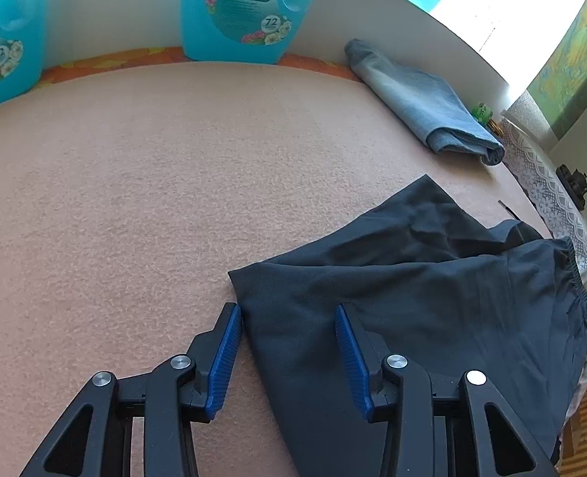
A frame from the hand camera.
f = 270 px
Operator: Please determine whether the surface at [154, 51] is closer to the camera than the pink blanket at [116, 211]. (Y/N)
Robot: N
Operator: In this picture, how far from the camera is the surface at [211, 89] in metres?
Robot: It's roughly 0.234 m from the lens.
Operator: How far back from the lens is the surface at [255, 115] in metres?
Robot: About 0.228 m.
Operator: As seen in the photo, which lies farther from the camera: the surface at [429, 108] or the surface at [333, 128]?
Robot: The surface at [429, 108], by depth.
Operator: Camera distance of the surface at [316, 104] in metres?
Robot: 0.278 m or so.
